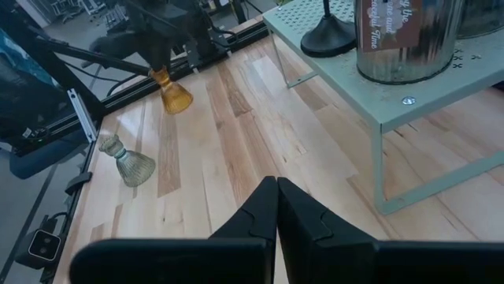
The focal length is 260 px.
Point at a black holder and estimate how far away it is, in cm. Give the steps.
Position in the image: (327, 40)
Endpoints: (316, 26), (352, 48)
Size in the image = sqrt((352 - 316)^2 + (48 - 26)^2) = 42 px
Physical size ≈ 4.7 cm
Distance from the camera = focal length * physical size / size in the image = 260 * 4.7 / 42 = 29.1 cm
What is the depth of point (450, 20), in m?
0.178
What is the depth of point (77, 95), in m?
0.662
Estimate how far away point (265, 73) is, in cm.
58.6
